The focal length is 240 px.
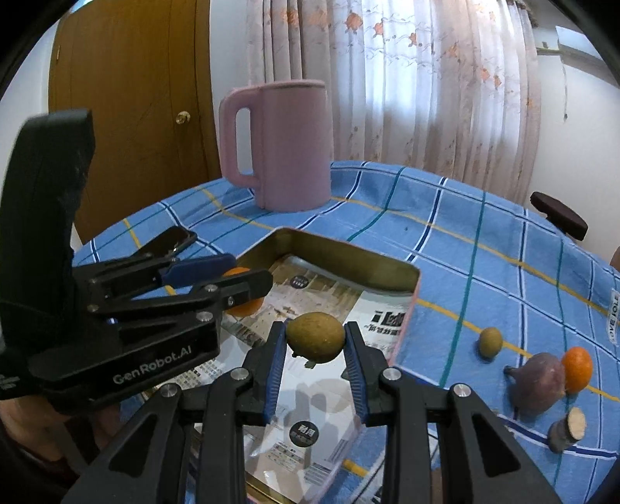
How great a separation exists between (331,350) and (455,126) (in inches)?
56.44

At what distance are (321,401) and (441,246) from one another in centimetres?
25.0

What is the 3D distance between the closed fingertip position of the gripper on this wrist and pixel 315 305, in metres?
0.087

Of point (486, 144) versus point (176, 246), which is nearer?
point (176, 246)

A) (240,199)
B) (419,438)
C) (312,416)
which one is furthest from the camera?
(240,199)

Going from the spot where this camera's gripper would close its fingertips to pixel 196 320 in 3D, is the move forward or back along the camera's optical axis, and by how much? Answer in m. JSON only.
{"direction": "back", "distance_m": 0.047}

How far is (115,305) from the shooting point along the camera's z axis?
0.250 feet

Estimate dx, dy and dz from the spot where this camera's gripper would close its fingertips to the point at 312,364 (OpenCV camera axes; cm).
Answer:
(-0.1, 3.6, 3.9)

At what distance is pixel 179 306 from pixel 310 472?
12.1 cm

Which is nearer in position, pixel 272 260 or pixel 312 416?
pixel 312 416

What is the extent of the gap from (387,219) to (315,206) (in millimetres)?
121

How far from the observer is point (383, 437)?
4.72 inches

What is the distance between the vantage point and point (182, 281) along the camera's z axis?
0.464 feet

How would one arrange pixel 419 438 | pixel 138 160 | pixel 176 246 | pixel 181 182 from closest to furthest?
pixel 419 438
pixel 176 246
pixel 138 160
pixel 181 182

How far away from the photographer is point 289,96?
0.902 ft

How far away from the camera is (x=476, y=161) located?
119.6 centimetres

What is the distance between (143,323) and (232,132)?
0.310 metres

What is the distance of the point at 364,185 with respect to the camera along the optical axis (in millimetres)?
407

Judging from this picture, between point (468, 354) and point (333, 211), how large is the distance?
0.944 ft

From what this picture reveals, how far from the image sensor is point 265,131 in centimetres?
31.1

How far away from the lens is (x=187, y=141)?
0.802m

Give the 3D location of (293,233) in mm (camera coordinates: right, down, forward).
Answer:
(-20, -34, 246)

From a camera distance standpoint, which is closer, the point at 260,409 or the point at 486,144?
the point at 260,409

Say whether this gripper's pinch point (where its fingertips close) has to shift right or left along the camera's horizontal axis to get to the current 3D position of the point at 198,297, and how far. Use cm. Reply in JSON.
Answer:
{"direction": "left", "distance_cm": 5.3}

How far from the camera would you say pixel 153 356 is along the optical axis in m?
0.062

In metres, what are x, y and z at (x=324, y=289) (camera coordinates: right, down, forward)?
(0.012, 0.022, 0.231)

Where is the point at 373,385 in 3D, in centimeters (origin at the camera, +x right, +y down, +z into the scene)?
(2.1, 4.1, 7.4)
